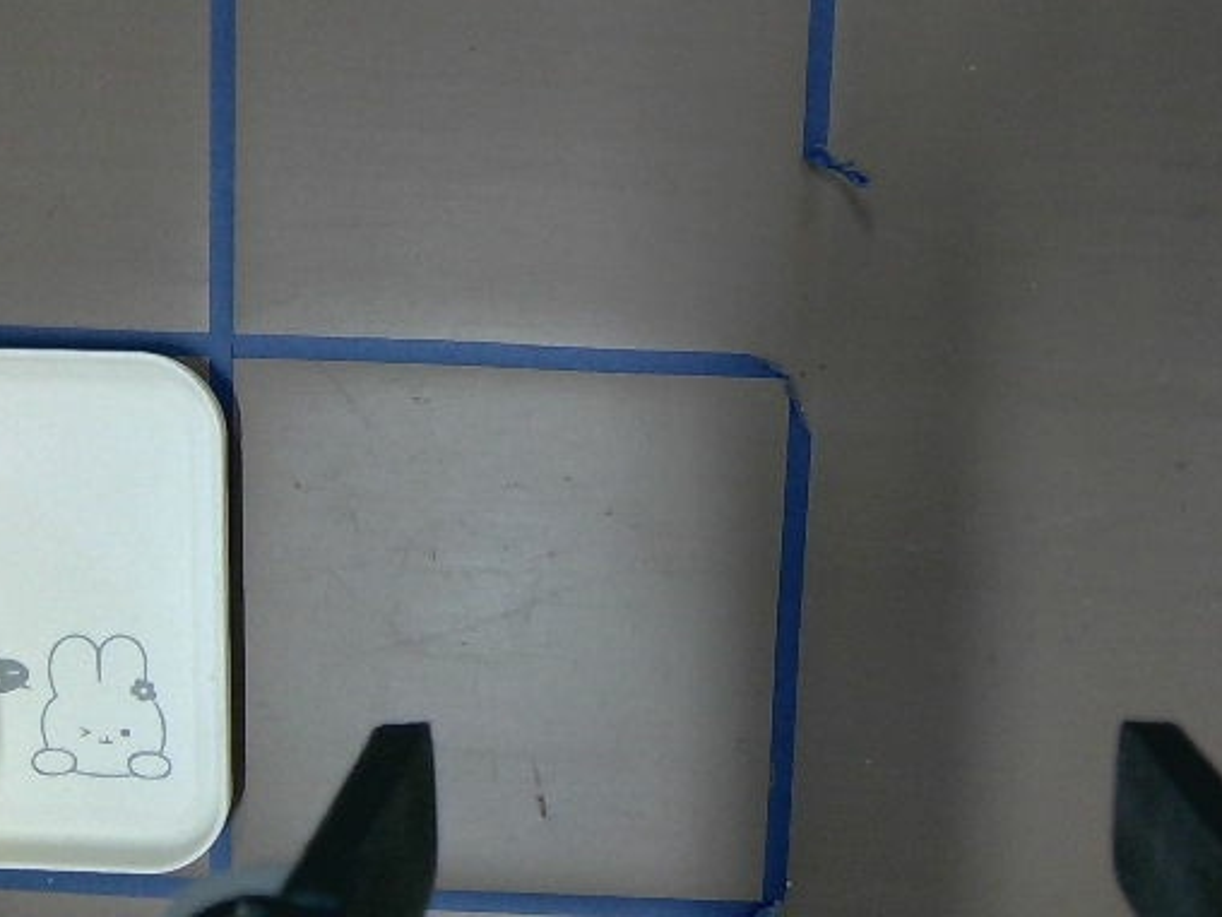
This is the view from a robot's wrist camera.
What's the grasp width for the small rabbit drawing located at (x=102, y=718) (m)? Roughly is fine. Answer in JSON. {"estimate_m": 0.05}
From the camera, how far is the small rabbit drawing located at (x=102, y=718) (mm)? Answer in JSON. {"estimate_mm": 476}
